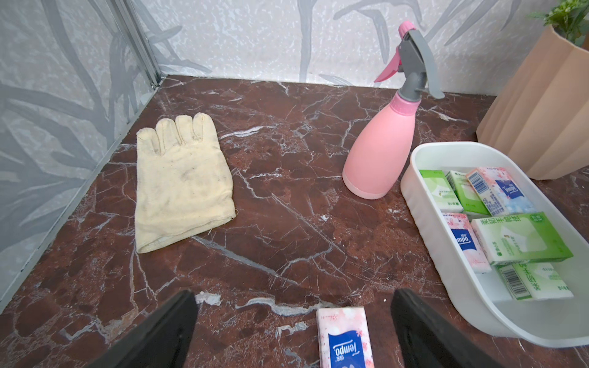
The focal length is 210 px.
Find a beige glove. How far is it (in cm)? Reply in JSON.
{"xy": [185, 182], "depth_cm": 33.0}
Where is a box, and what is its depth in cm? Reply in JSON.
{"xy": [516, 238], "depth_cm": 25.3}
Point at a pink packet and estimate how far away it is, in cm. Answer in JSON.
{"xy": [457, 220], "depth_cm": 28.8}
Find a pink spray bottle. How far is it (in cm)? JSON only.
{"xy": [379, 152], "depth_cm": 27.5}
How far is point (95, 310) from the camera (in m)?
0.23
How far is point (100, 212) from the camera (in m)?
0.30
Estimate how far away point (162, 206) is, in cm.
30.4
